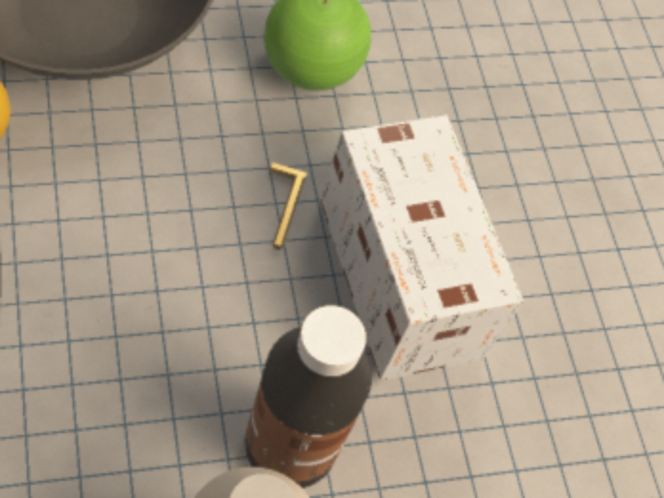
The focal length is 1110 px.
How far is the point at [281, 218] located from the hex key seen at [289, 205]? Report lengths in cm.
=> 1.0
Okay, how far behind the box seen at [416, 247] does the point at [369, 33] sit? Report lengths in cm.
=> 11.5
how far is the box seen at [416, 247] from the point at [369, 33] in real life
Report lengths in cm.
=> 18.4
From where this photo was taken, how far away is the hex key seen at [289, 205]? Report lengths in cm.
=> 71.2
Please determine how far apart the point at [577, 411] and the point at [300, 395] are. Report lengths in cm.
=> 22.5
How long would a straight line from the point at [449, 218] to the point at [281, 443] be? Report lengths in cm.
=> 16.5
Tell me how far into the scene the point at [579, 258] sits, measured from the camera. Report lengths in cm.
=> 73.6
